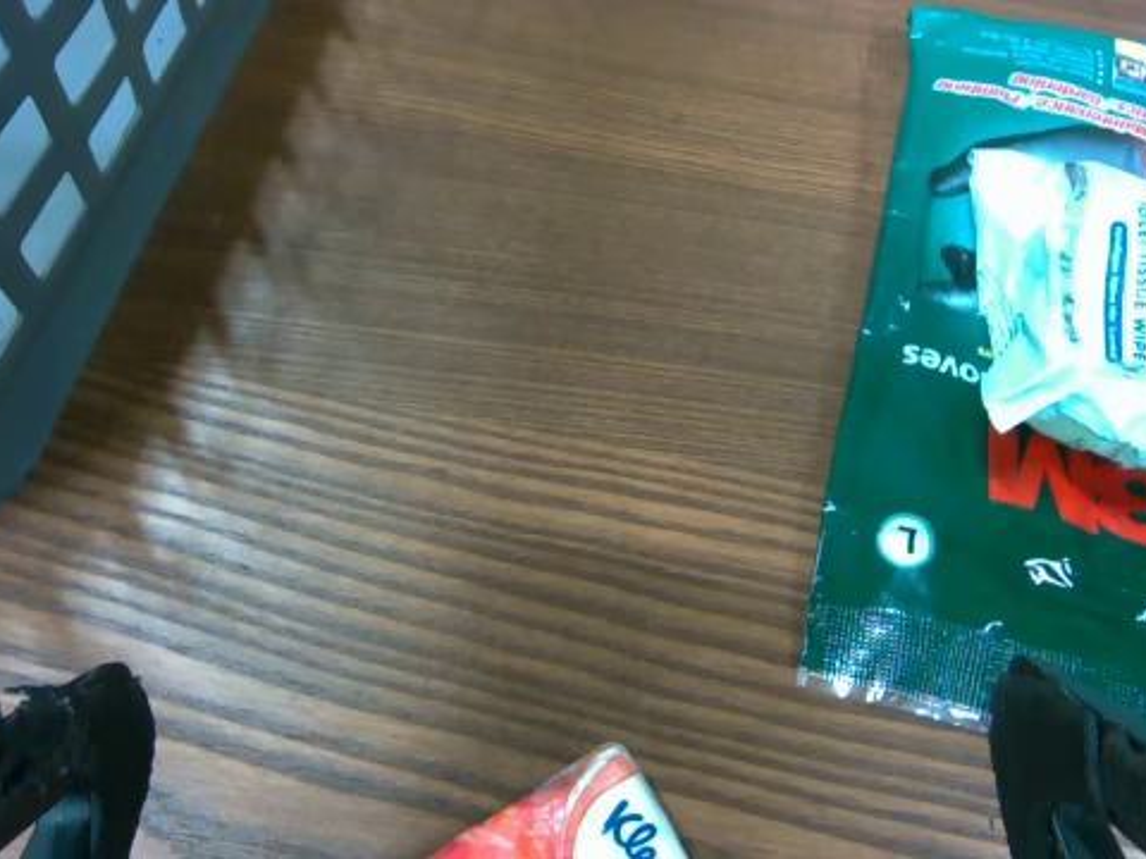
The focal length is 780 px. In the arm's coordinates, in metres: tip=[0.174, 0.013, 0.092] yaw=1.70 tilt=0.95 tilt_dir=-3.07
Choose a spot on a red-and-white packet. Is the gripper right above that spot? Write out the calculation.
Red-and-white packet: pixel (590, 819)
Going straight down, the gripper lands at: (546, 773)
Offset right in the picture ≈ 0.010 m
Offset up in the picture ≈ -0.011 m
Picture right, in the arm's axes = (cos(yaw), sin(yaw)) = (cos(1.70), sin(1.70)) = (-0.129, 0.992)
Picture up, in the arm's axes = (-sin(yaw), cos(yaw)) = (-0.992, -0.129)
Move = offset right × picture right + offset up × picture up = 0.010 × (-0.129, 0.992) + (-0.011) × (-0.992, -0.129) = (0.010, 0.011) m
Goal = tip + move = (0.174, 0.013) + (0.010, 0.011) = (0.184, 0.024) m
Length of the move = √(0.010² + 0.011²) = 0.015 m
Lined up (within 0.02 m)? 0.015 < 0.02, so yes
